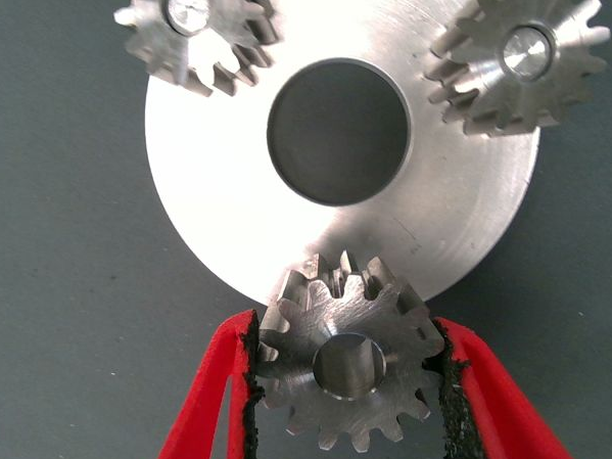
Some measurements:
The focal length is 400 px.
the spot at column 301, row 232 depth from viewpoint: 14.5 cm
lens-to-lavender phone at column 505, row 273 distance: not in this picture
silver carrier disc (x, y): column 229, row 187
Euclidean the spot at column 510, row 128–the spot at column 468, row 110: 1.4 cm
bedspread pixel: no bedspread in this image
